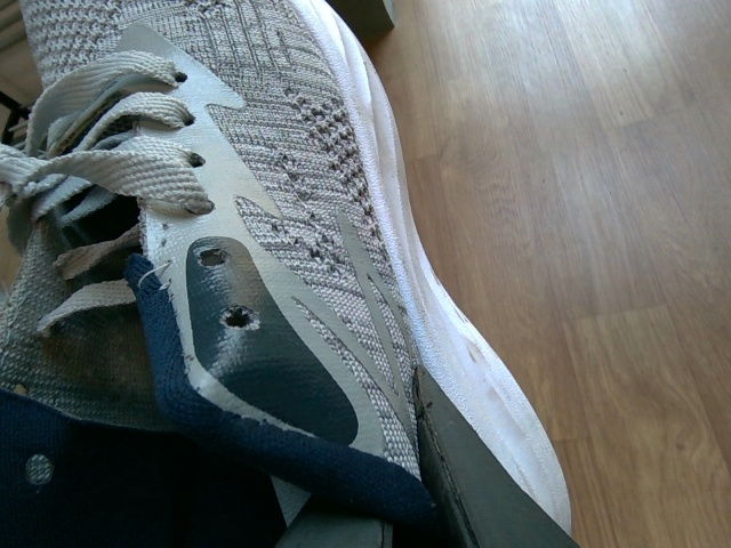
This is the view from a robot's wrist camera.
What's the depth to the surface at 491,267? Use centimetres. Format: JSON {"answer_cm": 59.1}
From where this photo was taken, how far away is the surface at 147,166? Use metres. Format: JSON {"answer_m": 0.080}
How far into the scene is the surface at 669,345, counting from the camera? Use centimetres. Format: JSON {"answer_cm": 48.5}
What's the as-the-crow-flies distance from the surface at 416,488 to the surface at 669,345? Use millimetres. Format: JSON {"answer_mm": 531}
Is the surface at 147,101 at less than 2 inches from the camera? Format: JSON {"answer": false}
